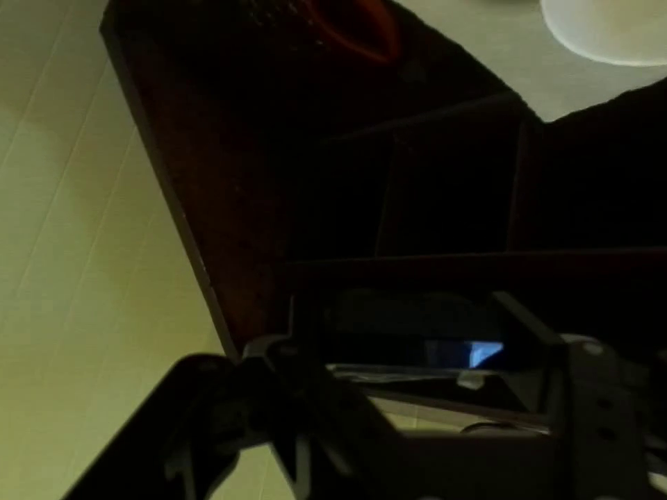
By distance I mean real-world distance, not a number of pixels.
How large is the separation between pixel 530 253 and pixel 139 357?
2.155ft

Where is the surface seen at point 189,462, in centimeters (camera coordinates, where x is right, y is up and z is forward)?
(-2.6, -3.9, 9.2)

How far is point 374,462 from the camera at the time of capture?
7.9cm

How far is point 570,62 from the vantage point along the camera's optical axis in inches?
14.11

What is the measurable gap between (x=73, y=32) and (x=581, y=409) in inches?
32.29

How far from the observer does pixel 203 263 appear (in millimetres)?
448

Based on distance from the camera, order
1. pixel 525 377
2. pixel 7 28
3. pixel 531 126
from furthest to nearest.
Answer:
pixel 7 28, pixel 531 126, pixel 525 377

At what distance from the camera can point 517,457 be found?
91 mm

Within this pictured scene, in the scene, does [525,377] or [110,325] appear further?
[110,325]

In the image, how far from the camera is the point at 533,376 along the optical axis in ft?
0.438

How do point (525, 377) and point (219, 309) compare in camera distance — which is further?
point (219, 309)

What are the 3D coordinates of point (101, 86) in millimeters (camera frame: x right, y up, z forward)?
(-345, 244, 746)

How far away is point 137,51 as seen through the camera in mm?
402

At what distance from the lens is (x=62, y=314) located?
0.721 meters

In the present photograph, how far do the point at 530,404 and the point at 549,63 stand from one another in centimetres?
29.6

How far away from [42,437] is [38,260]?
250mm

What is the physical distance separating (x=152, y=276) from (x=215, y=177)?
1.389ft

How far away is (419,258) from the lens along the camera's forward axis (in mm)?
419

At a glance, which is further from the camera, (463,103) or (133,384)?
(133,384)

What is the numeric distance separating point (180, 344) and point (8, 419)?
0.276 meters

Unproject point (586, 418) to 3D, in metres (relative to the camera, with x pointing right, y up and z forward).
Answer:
(0.045, -0.030, 0.093)

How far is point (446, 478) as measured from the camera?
0.266ft

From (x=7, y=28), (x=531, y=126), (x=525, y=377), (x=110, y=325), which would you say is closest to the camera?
(x=525, y=377)
